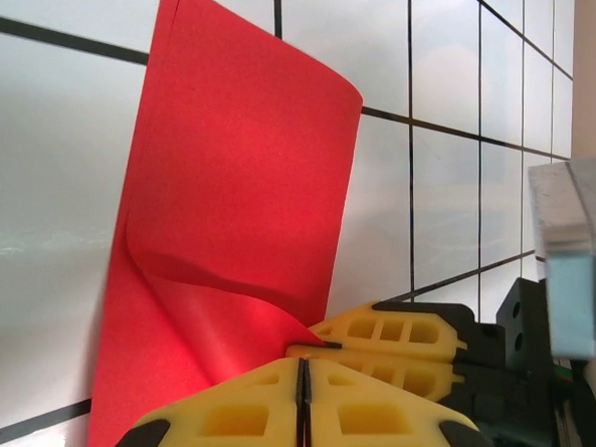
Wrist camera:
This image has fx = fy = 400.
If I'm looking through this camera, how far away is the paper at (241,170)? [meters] The paper at (241,170) sits about 0.146 meters away.
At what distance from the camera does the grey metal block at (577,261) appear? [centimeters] Somewhere near 8.1 centimeters.
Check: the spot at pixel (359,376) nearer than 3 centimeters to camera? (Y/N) N
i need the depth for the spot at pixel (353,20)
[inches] That's 7.5 inches.
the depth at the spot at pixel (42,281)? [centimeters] The camera is 10.2 centimeters from the spot at pixel (42,281).
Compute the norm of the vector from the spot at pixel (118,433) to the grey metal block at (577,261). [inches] roughly 5.1 inches
